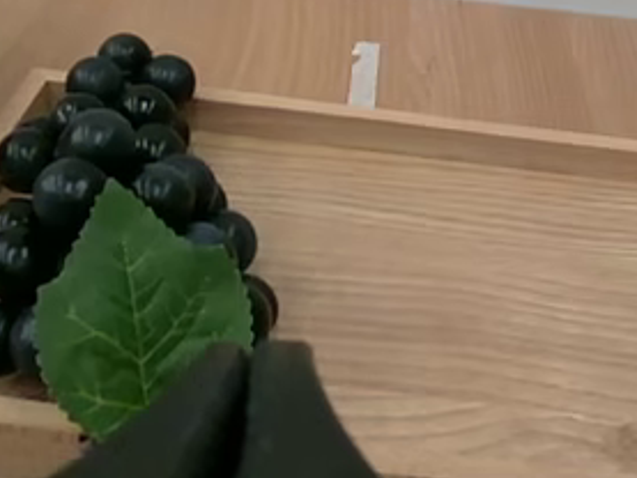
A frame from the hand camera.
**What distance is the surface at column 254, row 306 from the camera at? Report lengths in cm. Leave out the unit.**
24.9

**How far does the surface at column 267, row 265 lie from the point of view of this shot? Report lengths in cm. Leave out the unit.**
30.0

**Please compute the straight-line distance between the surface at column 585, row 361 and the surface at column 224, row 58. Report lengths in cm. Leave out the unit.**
22.0

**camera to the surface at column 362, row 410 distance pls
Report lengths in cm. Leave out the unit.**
26.0

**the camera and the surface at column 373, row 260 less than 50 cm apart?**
yes

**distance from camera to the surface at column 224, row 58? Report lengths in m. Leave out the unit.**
0.411

